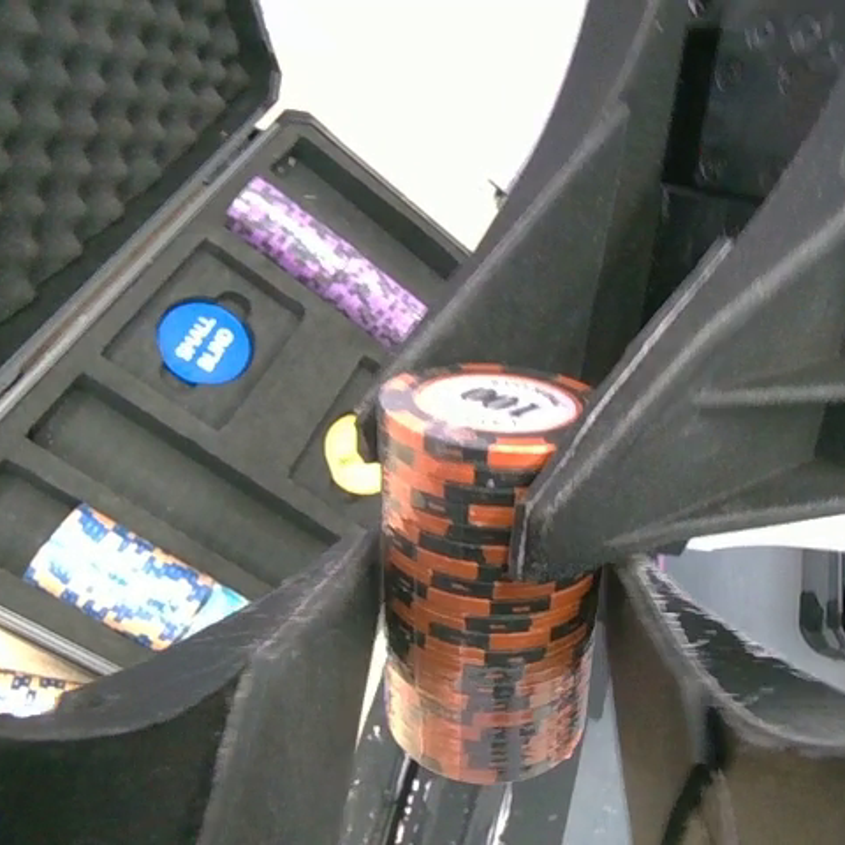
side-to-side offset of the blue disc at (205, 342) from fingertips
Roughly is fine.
17 cm to the left
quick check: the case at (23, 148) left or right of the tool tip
left
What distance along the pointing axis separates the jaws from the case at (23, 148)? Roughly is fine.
about 24 cm
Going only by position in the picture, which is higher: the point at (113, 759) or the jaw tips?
the jaw tips
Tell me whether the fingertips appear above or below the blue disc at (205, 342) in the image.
below
